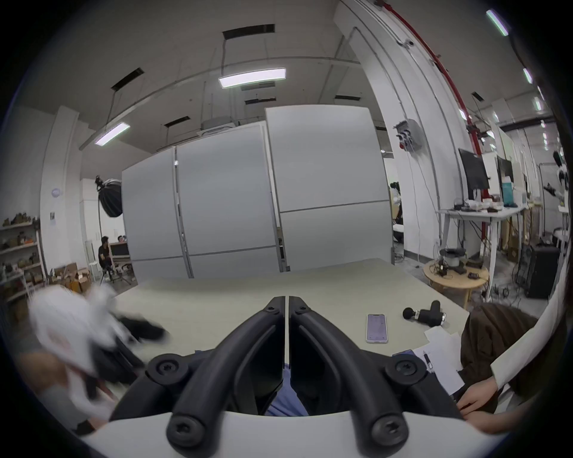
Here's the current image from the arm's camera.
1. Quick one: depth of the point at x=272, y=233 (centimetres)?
160.1 cm
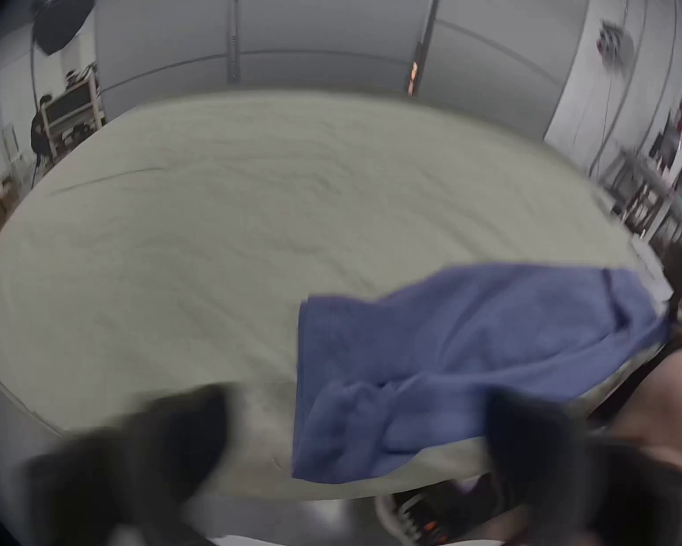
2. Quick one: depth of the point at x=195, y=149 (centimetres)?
30.7 cm
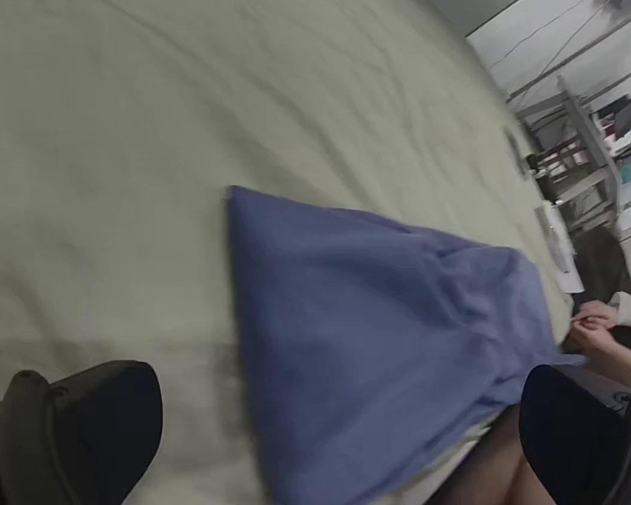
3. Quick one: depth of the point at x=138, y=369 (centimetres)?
8.2 cm
